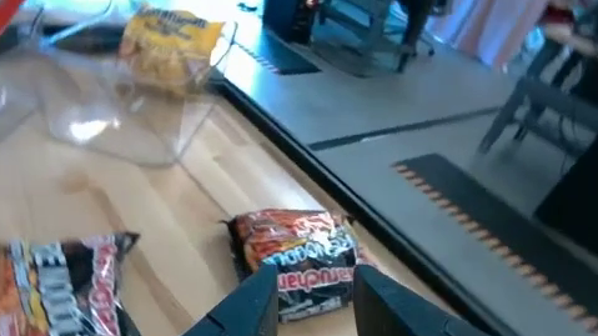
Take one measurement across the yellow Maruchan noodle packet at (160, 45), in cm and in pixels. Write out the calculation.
True span ≈ 11.5 cm
Endpoints: (124, 33), (209, 61)
Span in the image = √((209 - 124)² + (61 - 33)²) = 89 px
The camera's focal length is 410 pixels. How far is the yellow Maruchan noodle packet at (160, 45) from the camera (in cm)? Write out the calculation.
Depth = focal length · true span / span in the image = 410 · 11.5 / 89 = 53.0 cm
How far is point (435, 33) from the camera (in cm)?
427.8
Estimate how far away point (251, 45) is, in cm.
316.9
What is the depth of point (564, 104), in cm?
240.5
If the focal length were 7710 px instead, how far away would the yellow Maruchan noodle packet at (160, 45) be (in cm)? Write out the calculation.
Depth = focal length · true span / span in the image = 7710 · 11.5 / 89 = 996.2 cm
